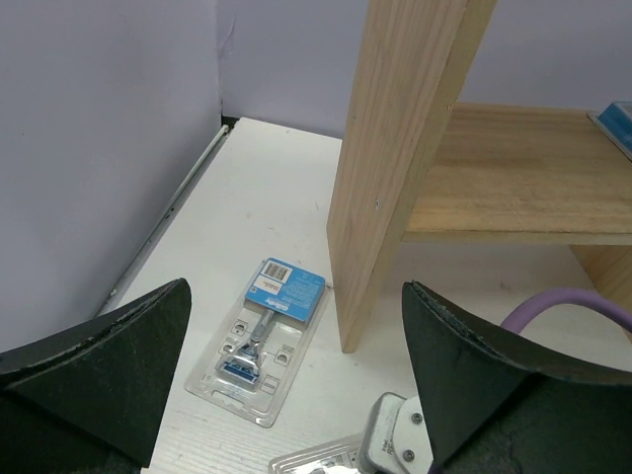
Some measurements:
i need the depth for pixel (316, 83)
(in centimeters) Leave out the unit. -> 68.3
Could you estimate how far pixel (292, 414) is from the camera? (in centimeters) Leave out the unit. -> 41.1
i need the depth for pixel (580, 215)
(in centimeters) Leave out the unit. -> 34.0
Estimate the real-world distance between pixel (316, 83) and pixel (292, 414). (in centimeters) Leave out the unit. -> 52.4
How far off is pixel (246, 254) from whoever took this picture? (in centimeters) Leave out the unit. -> 54.3
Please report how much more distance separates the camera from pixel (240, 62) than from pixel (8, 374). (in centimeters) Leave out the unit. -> 62.4
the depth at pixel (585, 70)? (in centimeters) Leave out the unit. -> 57.5
